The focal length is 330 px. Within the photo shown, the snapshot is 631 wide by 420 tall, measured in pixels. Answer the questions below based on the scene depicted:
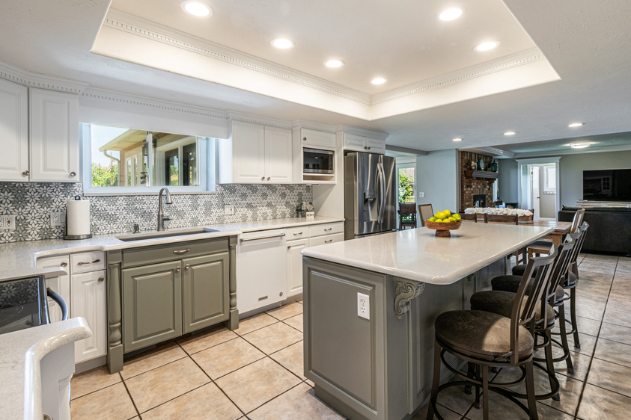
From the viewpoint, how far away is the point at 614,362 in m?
2.43

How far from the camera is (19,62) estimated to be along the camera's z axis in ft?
7.23

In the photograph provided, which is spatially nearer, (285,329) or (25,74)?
(25,74)

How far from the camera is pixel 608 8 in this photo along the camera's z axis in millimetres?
1606

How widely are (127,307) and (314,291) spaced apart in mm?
1513

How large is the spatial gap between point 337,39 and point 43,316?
7.84 ft

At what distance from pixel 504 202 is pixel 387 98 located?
28.7 ft

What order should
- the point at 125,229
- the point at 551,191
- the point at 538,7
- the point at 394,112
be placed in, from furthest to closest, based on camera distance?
the point at 551,191, the point at 394,112, the point at 125,229, the point at 538,7

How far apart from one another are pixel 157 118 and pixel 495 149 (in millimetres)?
8219

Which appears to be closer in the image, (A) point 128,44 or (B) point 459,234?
(A) point 128,44

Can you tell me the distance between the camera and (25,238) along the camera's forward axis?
8.60 ft

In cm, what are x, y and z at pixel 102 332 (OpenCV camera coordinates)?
(-155, 89, 249)

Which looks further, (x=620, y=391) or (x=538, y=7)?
(x=620, y=391)

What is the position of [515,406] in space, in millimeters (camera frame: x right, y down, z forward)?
(1178, 1154, 1967)

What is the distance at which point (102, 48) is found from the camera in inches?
82.4

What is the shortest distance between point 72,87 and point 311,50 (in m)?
1.91

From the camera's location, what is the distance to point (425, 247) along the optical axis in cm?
213

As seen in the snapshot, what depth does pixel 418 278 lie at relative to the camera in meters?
1.46

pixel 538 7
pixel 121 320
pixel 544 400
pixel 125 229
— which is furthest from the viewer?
pixel 125 229

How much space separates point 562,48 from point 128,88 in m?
3.29

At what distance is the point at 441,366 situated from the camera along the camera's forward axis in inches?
84.6

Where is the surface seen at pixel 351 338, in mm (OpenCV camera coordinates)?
(199, 694, 1820)

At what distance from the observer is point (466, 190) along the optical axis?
7.89 m
